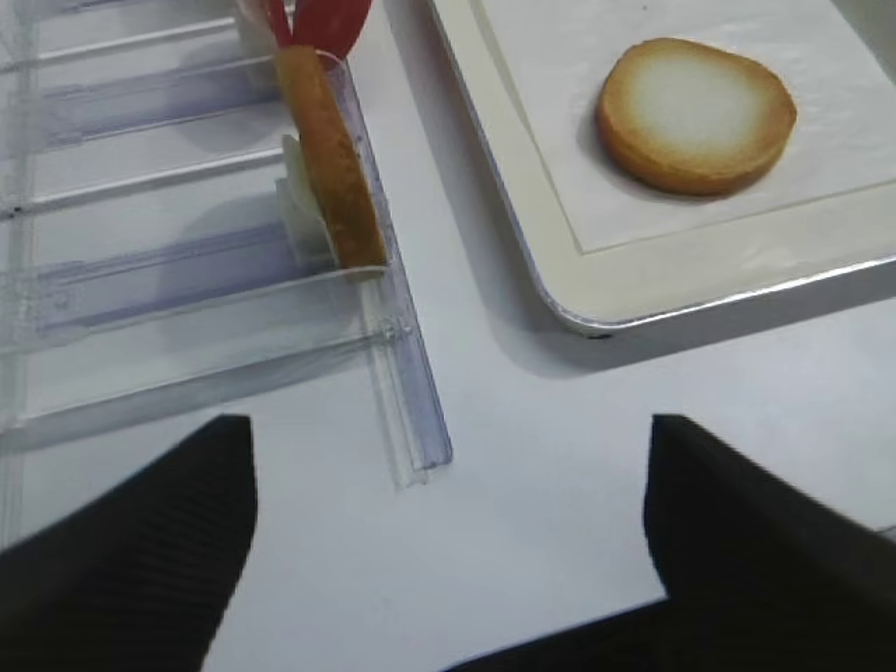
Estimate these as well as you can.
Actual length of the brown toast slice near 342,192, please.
Roughly 0.089 m.
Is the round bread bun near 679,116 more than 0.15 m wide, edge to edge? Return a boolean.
false
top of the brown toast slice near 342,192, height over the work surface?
It reaches 0.099 m.
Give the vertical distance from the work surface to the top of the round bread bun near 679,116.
Its top is 0.018 m up.
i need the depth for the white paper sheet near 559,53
It's about 0.392 m away.
